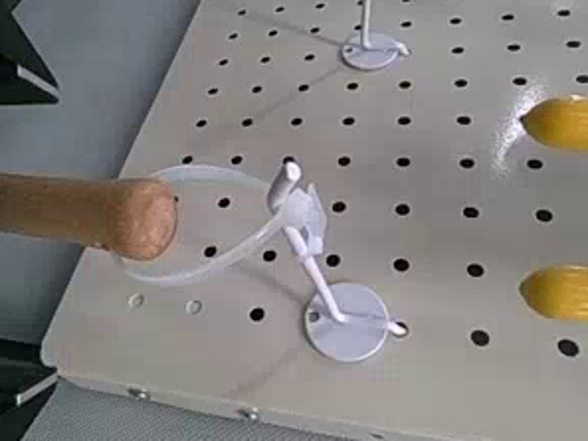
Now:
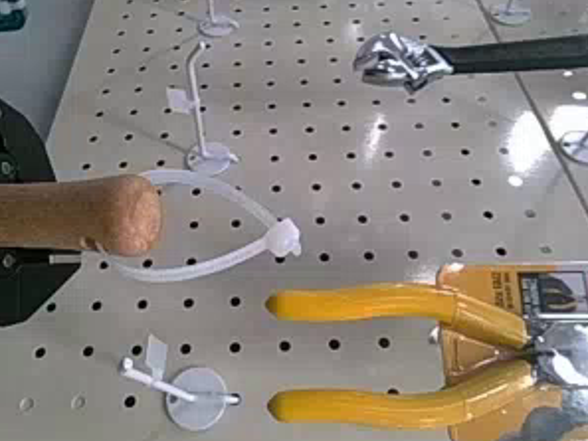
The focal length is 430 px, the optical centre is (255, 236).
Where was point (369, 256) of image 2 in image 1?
out of view
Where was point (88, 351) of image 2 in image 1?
[209, 251]
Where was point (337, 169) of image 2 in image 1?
[552, 59]
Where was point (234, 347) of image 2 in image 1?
[400, 264]
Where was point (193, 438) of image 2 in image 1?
[341, 369]
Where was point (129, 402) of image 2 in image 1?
[256, 315]
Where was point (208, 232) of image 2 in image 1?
[367, 129]
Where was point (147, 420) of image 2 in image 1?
[278, 339]
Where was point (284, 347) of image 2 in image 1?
[473, 271]
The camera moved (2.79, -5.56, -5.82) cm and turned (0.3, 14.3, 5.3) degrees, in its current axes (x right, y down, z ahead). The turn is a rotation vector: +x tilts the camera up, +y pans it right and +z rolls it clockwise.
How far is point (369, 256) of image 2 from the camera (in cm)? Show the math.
Same point in image 1: out of view, so can't triangulate
Depth by eye ≈ 28.2 cm
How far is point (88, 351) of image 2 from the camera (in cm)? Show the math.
Same point in image 1: (209, 251)
Lens distortion: small
With the camera's turn undone = (209, 251) rotated by (-0.3, -14.3, -5.3) degrees = (97, 264)
Disparity in y = 264 - 351 = -87 px
Pixels from centre = 264 - 236 = 28 px
Depth = (focal length · move down - pixels from centre · move ahead) / disparity = (430 · (-5.56) - 28 · (-5.82)) / (-87) = (-2390.8 - (-162.96)) / (-87) = -2227.84 / (-87) = 25.6 cm
